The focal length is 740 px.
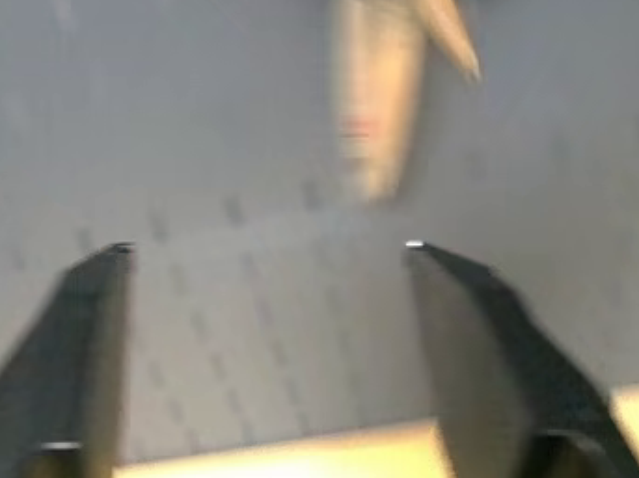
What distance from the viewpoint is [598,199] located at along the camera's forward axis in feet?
0.743

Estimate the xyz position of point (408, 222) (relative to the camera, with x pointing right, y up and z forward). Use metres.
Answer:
(0.026, 0.005, 0.225)

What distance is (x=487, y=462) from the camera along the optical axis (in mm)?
111

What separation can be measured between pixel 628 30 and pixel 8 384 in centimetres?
16.8

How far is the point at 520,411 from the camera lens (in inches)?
3.94

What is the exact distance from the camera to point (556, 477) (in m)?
0.100

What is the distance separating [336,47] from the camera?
0.600 ft

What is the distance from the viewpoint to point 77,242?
0.214 meters

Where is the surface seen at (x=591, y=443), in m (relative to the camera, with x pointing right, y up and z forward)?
(0.034, -0.026, 0.095)

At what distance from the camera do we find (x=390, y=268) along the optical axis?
23.7 centimetres

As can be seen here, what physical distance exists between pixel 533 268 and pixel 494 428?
0.143 meters

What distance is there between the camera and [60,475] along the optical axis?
9.1 centimetres

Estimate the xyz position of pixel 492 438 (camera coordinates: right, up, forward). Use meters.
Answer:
(0.025, -0.029, 0.109)

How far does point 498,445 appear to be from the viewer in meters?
0.107

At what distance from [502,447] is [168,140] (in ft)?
0.408
